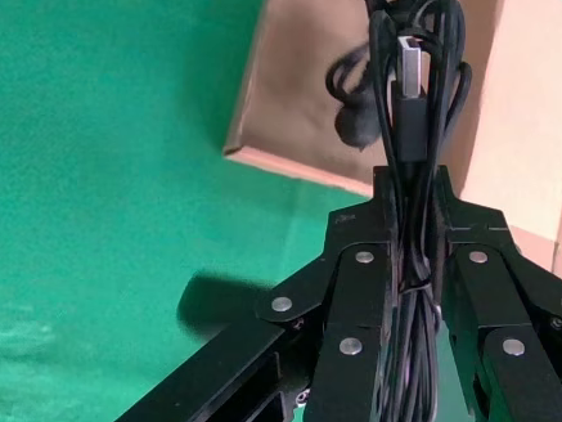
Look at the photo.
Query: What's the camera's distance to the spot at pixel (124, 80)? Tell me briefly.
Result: Roughly 40 cm.
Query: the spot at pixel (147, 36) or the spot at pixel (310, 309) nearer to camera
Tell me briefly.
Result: Going with the spot at pixel (310, 309).
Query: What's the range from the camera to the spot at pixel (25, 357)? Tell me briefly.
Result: Close to 40 cm.
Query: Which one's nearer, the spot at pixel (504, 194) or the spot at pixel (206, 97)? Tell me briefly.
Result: The spot at pixel (206, 97).
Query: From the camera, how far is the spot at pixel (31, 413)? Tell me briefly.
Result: Depth: 40 cm.
